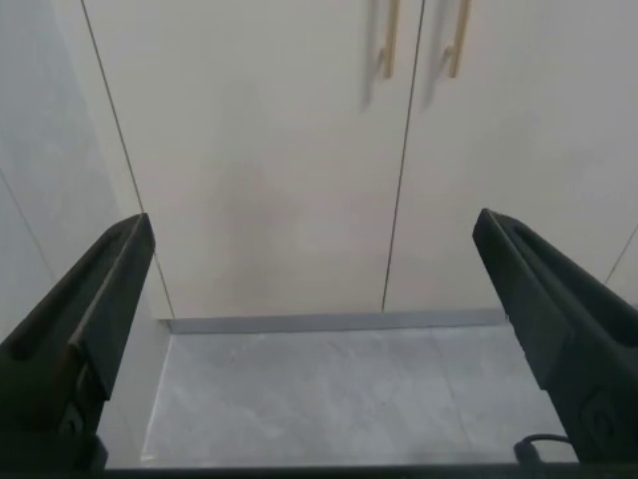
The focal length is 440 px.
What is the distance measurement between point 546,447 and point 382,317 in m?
0.36

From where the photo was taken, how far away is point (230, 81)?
0.55 meters

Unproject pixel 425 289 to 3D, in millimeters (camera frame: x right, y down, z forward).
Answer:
(195, 93, 822)

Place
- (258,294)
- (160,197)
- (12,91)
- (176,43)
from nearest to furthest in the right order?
1. (12,91)
2. (176,43)
3. (160,197)
4. (258,294)

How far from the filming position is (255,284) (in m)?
0.77

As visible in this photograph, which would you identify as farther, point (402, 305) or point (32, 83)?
point (402, 305)

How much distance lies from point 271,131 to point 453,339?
1.944ft

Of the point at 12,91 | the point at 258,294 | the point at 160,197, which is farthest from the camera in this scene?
the point at 258,294

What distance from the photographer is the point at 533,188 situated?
70.4cm

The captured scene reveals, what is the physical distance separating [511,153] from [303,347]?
52.2cm

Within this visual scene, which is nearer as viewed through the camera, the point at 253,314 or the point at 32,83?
the point at 32,83

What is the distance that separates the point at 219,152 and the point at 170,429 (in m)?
0.50

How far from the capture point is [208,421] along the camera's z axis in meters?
0.76

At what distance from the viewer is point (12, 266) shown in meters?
0.42

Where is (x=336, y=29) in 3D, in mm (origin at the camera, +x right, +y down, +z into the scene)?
(20, -255, 530)

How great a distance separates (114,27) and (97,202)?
9.20 inches

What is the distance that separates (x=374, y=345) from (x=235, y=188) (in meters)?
0.46

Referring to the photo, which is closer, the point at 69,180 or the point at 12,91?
the point at 12,91

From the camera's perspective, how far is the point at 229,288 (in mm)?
774

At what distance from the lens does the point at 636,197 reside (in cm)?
73.6

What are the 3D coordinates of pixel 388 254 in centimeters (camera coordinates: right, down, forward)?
(11.7, 2.7, 76.1)

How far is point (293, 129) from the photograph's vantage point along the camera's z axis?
60.2 centimetres

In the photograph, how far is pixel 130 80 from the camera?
0.54 metres
